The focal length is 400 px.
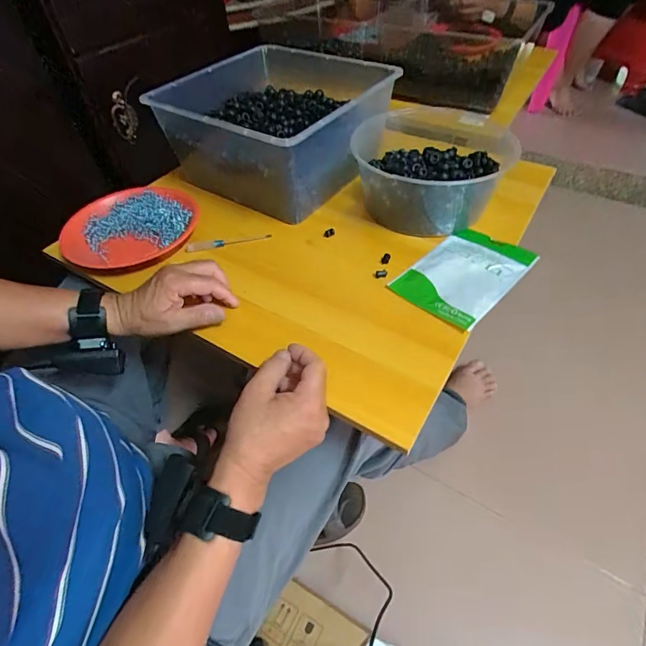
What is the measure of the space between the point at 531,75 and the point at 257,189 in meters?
0.805

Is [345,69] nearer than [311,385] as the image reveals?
No

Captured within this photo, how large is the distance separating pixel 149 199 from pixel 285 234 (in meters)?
0.220

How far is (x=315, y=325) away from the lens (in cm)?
49.1

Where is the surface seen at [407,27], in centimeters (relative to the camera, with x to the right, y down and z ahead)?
(17.8, -62.7, 85.5)

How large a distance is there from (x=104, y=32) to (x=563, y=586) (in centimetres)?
157.4

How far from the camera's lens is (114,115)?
2.400 ft

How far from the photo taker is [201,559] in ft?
1.003

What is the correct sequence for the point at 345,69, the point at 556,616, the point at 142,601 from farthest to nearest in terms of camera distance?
the point at 556,616, the point at 345,69, the point at 142,601

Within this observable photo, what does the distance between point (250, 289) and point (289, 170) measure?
170mm

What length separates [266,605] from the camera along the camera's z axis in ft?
1.385

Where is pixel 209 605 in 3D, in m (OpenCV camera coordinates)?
(-0.083, 0.206, 0.293)

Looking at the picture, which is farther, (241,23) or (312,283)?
(241,23)

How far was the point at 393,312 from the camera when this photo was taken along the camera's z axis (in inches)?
19.56

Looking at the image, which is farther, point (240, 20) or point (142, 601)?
point (240, 20)

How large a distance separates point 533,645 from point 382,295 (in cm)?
107.6

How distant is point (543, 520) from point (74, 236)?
1375 mm

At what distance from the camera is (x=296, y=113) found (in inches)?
28.80

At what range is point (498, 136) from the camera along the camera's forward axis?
0.836 metres

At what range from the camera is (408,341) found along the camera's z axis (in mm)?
464

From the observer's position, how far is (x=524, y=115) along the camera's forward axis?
186.5 centimetres

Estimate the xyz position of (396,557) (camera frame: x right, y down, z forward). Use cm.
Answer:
(19.3, 61.7, 106.0)

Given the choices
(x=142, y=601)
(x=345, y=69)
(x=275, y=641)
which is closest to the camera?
(x=142, y=601)
